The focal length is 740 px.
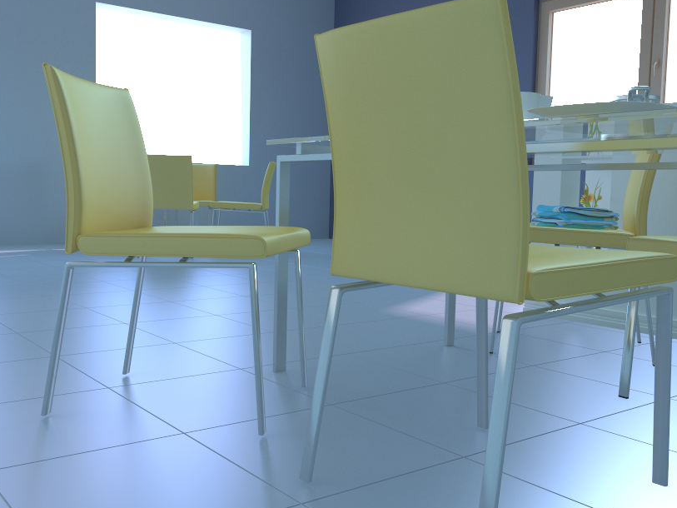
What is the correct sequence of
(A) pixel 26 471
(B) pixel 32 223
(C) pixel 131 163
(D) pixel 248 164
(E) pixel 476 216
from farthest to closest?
(D) pixel 248 164 > (B) pixel 32 223 > (C) pixel 131 163 > (A) pixel 26 471 > (E) pixel 476 216

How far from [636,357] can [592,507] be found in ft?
3.93

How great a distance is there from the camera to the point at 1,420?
1445 millimetres

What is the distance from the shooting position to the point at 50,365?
1459 millimetres

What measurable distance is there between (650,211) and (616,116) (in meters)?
1.65

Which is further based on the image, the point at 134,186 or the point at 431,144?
the point at 134,186

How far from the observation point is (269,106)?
280 inches

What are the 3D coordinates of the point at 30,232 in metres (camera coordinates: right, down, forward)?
(-2.44, -0.17, 5.84)

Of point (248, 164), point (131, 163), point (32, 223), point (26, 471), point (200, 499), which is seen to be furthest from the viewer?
point (248, 164)

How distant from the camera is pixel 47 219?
19.4 ft

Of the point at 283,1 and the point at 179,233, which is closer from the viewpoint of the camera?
the point at 179,233

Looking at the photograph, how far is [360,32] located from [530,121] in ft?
1.17

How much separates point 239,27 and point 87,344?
17.2 feet

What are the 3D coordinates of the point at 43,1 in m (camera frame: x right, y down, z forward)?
(-2.31, -1.98, 5.77)

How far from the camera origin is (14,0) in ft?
18.5

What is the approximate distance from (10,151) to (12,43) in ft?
2.71

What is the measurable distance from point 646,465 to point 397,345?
1056mm

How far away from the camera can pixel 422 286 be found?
100cm

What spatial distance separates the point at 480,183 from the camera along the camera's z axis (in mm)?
932

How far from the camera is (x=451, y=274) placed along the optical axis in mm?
967

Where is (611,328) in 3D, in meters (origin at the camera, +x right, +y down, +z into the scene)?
(0.99, 0.27, 2.69)

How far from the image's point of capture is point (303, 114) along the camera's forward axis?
737 cm

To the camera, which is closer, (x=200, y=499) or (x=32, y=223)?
(x=200, y=499)
